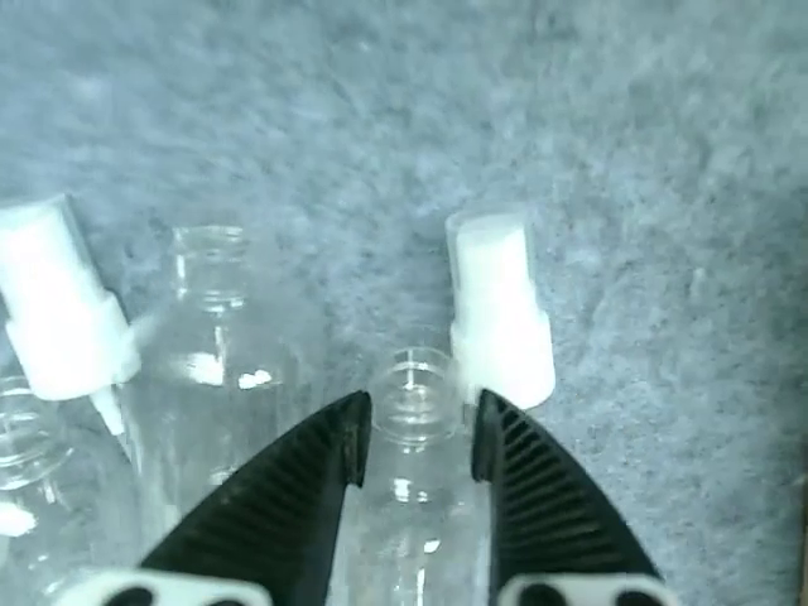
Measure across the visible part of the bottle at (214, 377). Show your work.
True span ~ 4.4 cm
Opposite edges: (132, 392), (305, 361)
Apparent span = sqrt((305 - 132)**2 + (392 - 361)**2) = 176 px
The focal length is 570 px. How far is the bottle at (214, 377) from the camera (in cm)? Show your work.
Distance = focal length * true span / apparent span = 570 * 4.4 / 176 = 14.2 cm
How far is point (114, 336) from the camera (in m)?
0.127
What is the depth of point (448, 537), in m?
0.151
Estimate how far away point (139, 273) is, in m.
0.133
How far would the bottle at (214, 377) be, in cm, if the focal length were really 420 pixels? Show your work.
Distance = focal length * true span / apparent span = 420 * 4.4 / 176 = 10.5 cm
